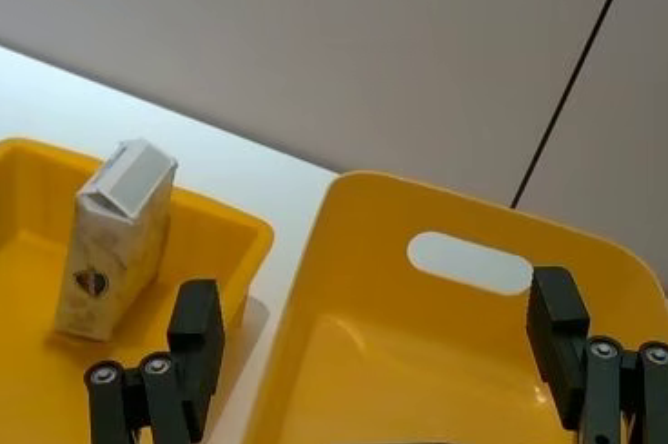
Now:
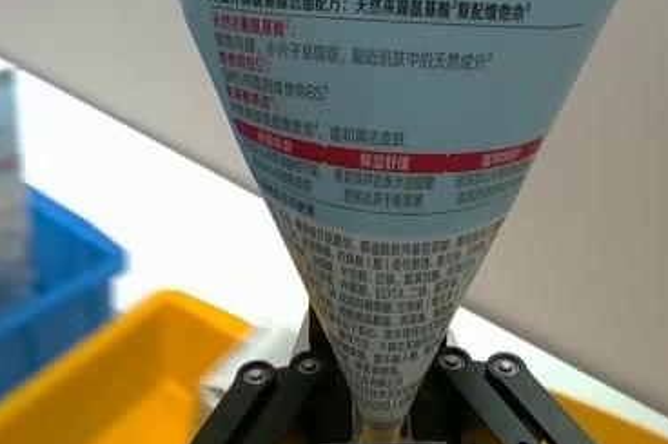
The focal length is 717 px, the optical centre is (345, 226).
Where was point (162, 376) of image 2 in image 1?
[16, 228]
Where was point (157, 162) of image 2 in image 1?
out of view
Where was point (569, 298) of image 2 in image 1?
[380, 134]
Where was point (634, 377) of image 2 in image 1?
hidden
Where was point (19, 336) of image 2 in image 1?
out of view
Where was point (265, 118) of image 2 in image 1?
moved
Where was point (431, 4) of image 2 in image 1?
out of view
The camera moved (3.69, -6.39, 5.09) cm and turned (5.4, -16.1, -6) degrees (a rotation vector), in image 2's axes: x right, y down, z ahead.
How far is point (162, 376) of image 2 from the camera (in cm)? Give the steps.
Match in image 1: (16, 228)
Lens distortion: small
Without the rotation = (16, 228) rotated by (-5.4, 16.1, 6) degrees = (235, 271)
Shift in y = 271 - 376 = -105 px
Pixels from centre = 271 - 226 = 45 px
Depth = (focal length * move down - pixels from centre * move ahead) / shift = (717 * (-6.39) - 45 * 5.09) / (-105) = (-4581.63 - 229.05) / (-105) = -4810.68 / (-105) = 45.8 cm
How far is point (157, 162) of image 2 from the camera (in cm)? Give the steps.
Match in image 1: out of view, so can't triangulate
Depth by eye: about 68.8 cm
